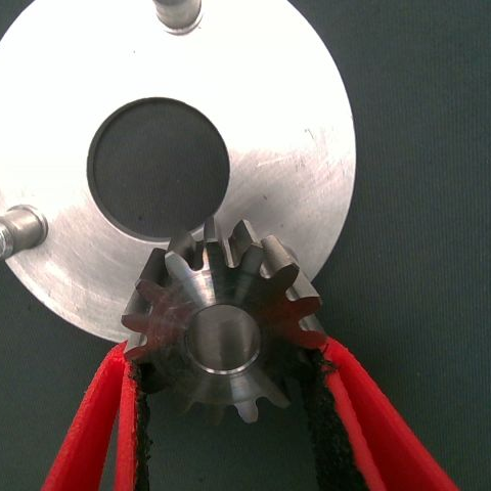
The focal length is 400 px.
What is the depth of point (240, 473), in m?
0.169
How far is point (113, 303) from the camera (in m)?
0.148
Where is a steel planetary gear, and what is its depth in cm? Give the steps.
Location: (220, 311)
Edge pixels: (139, 277), (305, 360)
Size in pixels = √((305 − 139)² + (360 − 277)²) = 186 px
True size ≈ 3.8 cm
Distance from the camera = focal length × true size ÷ size in pixels = 400 × 3.8 ÷ 186 = 8.2 cm
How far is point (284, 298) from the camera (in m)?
0.077
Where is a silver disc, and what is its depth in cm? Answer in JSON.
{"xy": [73, 60], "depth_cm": 12.9}
